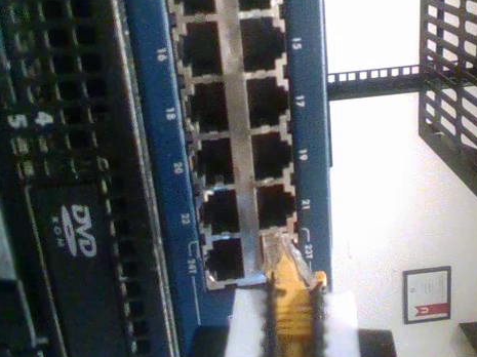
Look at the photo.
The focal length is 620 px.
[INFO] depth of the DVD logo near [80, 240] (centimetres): 14.5
